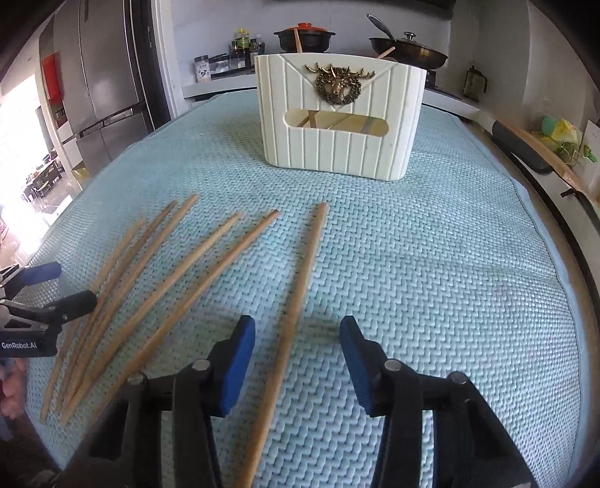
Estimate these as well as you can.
Prompt: Depth difference? the surface at column 404, row 155 vs. the surface at column 144, row 285. In millimetres, please.
Response: 47 millimeters

Prompt: What's the range from the camera to the surface at column 222, row 319, in millimetres?
Response: 129 millimeters

Prompt: what is distance of the surface at column 188, row 111 to the camera
In millimetres, please.
Response: 494 millimeters

Prompt: Is the surface at column 203, row 344 nearer the camera than the surface at column 231, row 185, or is it the reverse?
Response: the surface at column 203, row 344

Prompt: Using depth, how far is the surface at column 188, row 111 from the surface at column 144, row 285, in millimetres?
Response: 586 millimeters

Prompt: What's the depth to the surface at column 380, row 365, in millimetres?
Response: 77 millimeters

Prompt: Distance between the surface at column 231, row 185 and the surface at column 380, row 365 please
In millimetres, please.
Response: 212 millimeters

